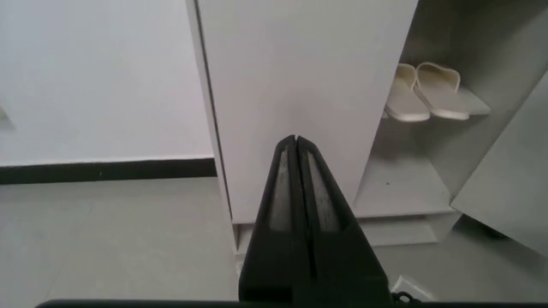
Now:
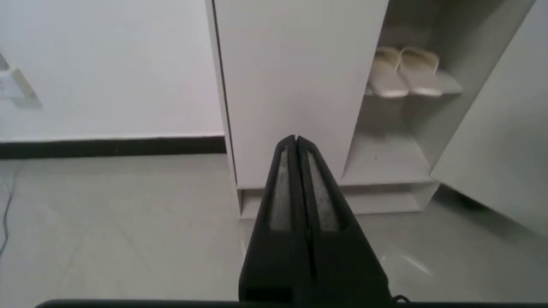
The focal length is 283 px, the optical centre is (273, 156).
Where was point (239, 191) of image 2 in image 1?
[234, 225]
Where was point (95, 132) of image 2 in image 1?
[75, 155]
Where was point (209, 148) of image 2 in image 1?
[200, 171]
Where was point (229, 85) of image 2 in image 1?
[218, 112]
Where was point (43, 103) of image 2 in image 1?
[15, 125]
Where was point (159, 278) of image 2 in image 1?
out of view
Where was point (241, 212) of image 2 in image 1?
[238, 247]
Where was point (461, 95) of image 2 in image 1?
[488, 116]
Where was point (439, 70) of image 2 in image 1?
[461, 88]
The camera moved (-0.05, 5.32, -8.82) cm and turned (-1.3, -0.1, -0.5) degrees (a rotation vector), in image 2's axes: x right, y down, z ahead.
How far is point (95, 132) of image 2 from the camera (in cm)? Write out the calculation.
Match in image 1: (75, 155)
Lens distortion: small
With the camera's turn undone = (75, 155) rotated by (1.3, 0.1, 0.5) degrees = (76, 147)
Disparity in x = 76 - 95 = -19 px
Pixels from centre = 76 - 273 = -197 px
Depth = (focal length · move right - pixels from centre · move ahead) / disparity = (283 · (-0.05) - (-197) · (-8.82)) / (-19) = (-14.15 - 1737.54) / (-19) = -1751.69 / (-19) = 92.2 cm
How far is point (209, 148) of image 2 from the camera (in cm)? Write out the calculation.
Match in image 1: (200, 171)
Lens distortion: small
With the camera's turn undone = (200, 171) rotated by (1.3, 0.1, 0.5) degrees = (200, 164)
Disparity in y = 164 - 148 = 16 px
Pixels from centre = 164 - 156 = 8 px
Depth = (focal length · move down - pixels from centre · move ahead) / disparity = (283 · 5.32 - 8 · (-8.82)) / 16 = (1505.56 - (-70.56)) / 16 = 1576.12 / 16 = 98.5 cm
